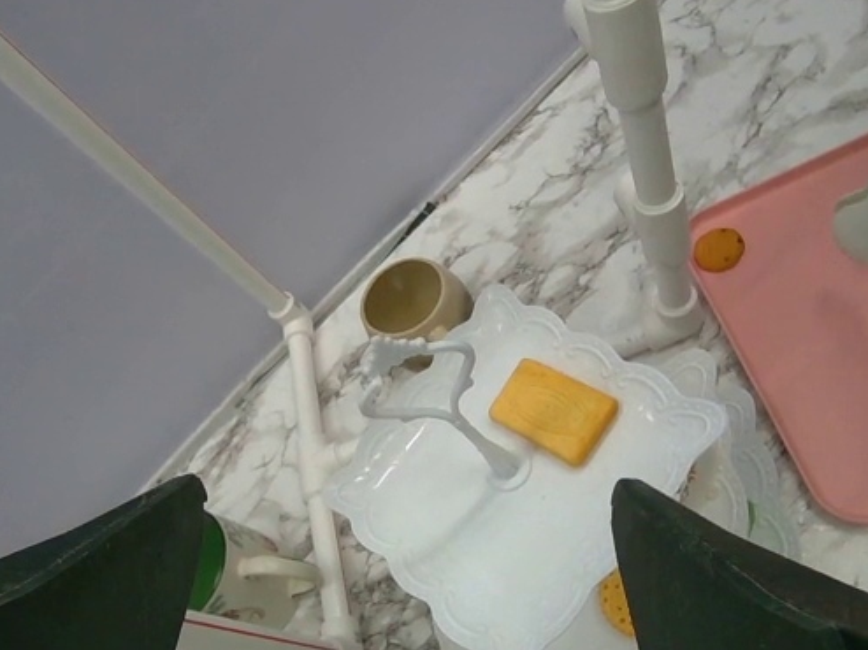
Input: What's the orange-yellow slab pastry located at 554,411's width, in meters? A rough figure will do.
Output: 0.04 meters
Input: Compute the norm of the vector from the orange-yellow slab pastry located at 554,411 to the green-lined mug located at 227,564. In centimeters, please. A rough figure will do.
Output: 35 centimeters
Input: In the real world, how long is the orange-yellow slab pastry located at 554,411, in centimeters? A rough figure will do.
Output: 5 centimeters
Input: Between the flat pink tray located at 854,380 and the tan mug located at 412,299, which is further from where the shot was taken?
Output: the tan mug
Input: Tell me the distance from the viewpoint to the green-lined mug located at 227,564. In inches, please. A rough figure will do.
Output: 22 inches
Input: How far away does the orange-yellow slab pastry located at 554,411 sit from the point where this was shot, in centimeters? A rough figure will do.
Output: 32 centimeters
